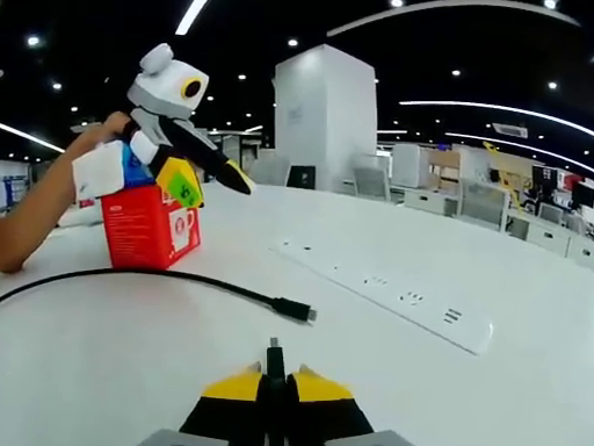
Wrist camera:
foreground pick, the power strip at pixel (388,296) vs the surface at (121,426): The surface at (121,426).
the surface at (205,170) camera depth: 27cm.
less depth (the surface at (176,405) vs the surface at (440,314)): The surface at (176,405).
